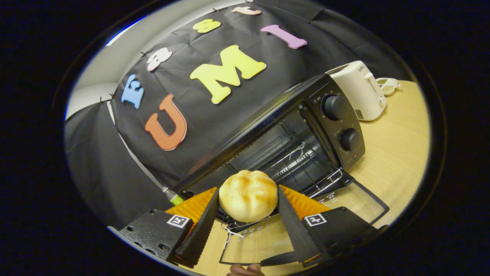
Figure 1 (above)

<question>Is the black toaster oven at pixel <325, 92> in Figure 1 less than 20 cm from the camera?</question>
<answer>yep</answer>
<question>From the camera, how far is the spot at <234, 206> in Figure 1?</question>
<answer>10.5 cm</answer>
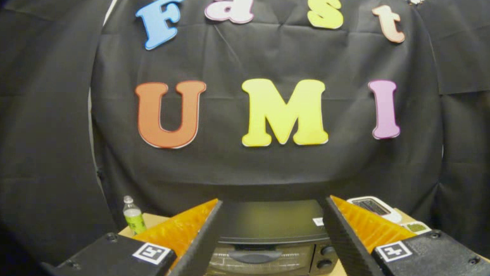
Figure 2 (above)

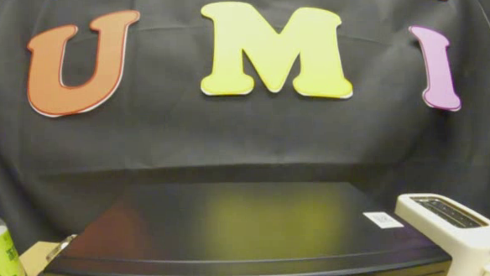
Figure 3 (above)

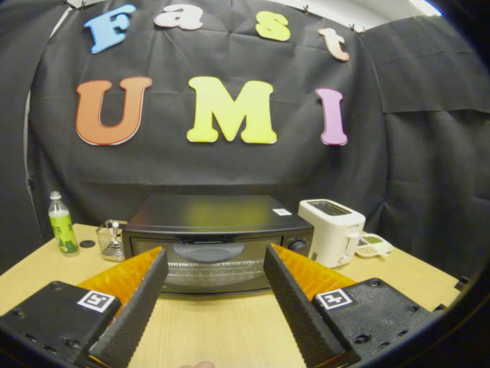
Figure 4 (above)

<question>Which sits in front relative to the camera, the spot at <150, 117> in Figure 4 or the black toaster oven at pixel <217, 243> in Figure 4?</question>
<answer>the black toaster oven at pixel <217, 243> in Figure 4</answer>
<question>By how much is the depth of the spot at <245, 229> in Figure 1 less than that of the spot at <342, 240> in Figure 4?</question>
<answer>23.7 cm</answer>
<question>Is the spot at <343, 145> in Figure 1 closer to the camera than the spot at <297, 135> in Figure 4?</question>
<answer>yep</answer>
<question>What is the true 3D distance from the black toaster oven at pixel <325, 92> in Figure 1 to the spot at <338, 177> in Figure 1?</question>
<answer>15.1 cm</answer>
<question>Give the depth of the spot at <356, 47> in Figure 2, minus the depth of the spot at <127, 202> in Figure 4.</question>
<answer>16.3 cm</answer>
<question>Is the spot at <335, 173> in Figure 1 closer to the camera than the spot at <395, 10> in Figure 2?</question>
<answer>yep</answer>
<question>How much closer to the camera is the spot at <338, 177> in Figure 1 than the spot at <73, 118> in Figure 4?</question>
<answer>37.3 cm</answer>
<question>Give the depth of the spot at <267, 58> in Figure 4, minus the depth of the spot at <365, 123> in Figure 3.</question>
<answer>16.8 cm</answer>
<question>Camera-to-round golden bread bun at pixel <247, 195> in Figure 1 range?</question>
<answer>11.3 cm</answer>
